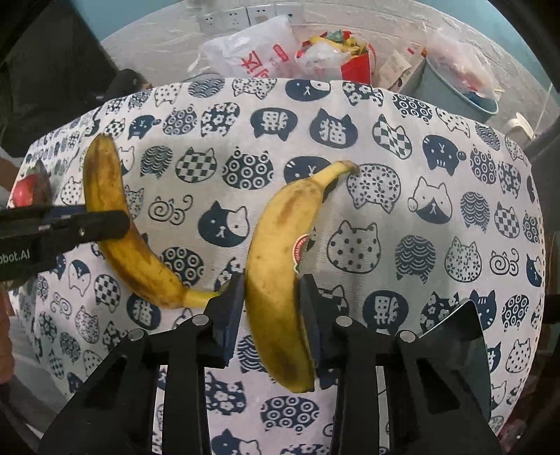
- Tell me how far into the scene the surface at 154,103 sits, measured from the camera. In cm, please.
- Around 19.2 cm
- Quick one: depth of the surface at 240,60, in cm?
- Around 44.5 cm
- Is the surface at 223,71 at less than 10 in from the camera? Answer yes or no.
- No
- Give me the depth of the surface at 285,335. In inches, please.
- Around 4.0 in
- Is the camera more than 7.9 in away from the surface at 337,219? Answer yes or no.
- No
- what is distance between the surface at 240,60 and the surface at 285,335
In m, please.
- Around 0.611 m
